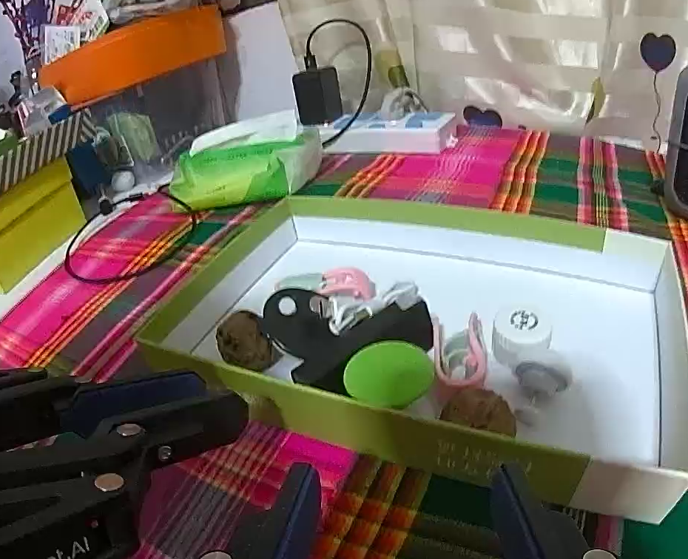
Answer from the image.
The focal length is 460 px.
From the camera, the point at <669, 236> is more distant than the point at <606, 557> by 20.9 cm.
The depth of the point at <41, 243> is 44.7 cm.
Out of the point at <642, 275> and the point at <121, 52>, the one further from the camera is the point at <121, 52>.
